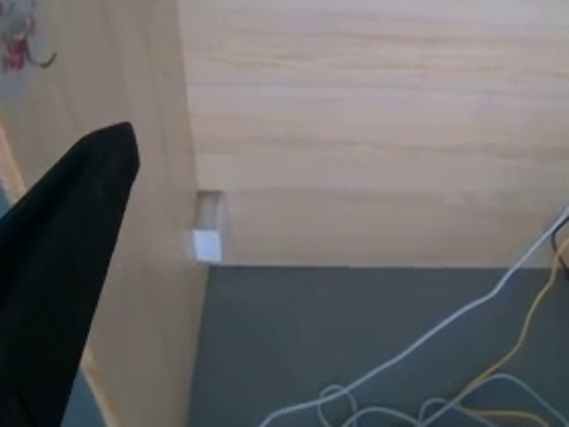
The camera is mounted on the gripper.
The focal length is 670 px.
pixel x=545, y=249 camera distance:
118.7cm
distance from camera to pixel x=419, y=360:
113.1cm
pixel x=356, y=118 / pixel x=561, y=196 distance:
38.7cm
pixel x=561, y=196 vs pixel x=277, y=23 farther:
Pixel x=561, y=196
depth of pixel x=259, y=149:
101.6cm
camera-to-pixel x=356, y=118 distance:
96.8cm
